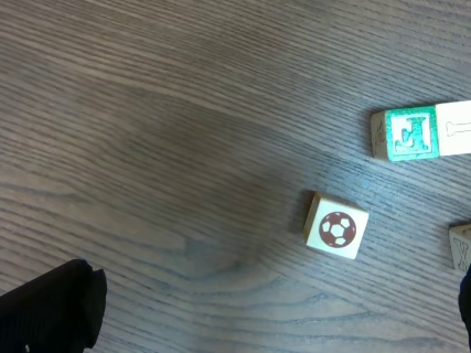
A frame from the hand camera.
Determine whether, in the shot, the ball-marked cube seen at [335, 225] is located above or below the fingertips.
Above.

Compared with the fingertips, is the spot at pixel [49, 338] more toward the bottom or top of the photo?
Bottom.

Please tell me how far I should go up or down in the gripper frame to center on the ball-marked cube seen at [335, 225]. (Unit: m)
Down: 0.057 m.

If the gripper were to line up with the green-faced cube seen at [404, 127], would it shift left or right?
Right.

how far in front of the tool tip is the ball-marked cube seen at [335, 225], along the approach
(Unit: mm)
101 mm.

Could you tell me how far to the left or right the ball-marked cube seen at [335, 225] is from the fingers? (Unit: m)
Right: 0.040 m.

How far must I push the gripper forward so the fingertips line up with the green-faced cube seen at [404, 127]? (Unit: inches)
4.9 in.

